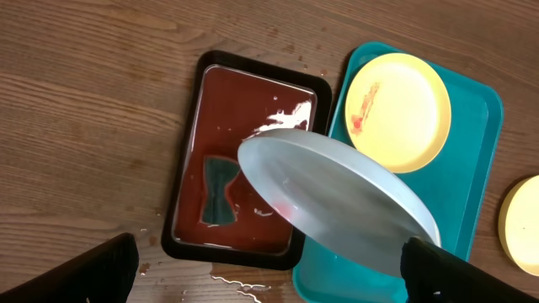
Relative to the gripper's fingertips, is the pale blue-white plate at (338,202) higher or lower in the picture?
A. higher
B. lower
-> A
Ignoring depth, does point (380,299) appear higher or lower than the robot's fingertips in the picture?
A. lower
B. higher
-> A
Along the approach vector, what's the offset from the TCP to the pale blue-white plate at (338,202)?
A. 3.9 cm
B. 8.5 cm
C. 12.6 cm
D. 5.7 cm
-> C
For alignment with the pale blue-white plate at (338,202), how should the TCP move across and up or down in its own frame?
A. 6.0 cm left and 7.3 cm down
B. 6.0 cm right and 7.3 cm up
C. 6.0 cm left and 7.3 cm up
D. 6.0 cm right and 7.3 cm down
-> D
